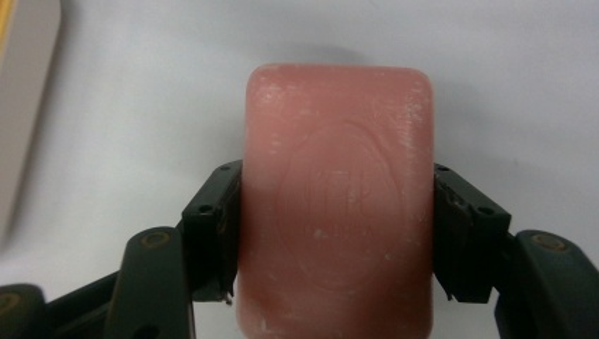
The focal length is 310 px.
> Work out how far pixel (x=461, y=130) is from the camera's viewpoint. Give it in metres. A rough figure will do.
0.13 m.
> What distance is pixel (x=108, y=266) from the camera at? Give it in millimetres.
134 mm.
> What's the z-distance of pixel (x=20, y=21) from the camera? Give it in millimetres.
106 mm.
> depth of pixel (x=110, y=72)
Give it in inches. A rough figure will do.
5 in.
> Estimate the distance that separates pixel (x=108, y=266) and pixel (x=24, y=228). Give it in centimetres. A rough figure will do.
4 cm.
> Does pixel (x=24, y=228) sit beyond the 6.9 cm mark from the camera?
Yep.
